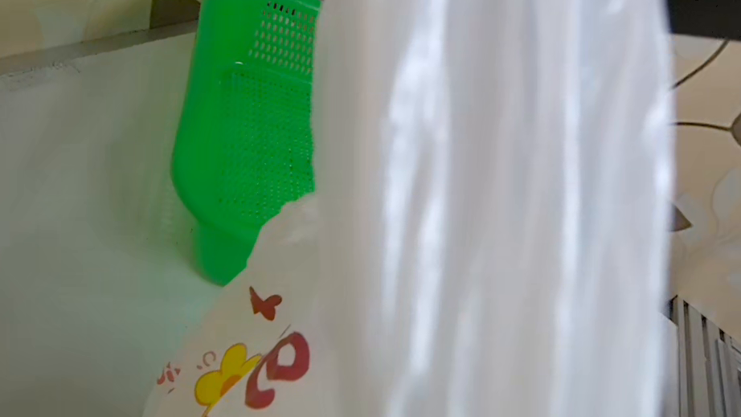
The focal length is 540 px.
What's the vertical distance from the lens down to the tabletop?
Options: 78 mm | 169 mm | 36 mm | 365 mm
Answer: 365 mm
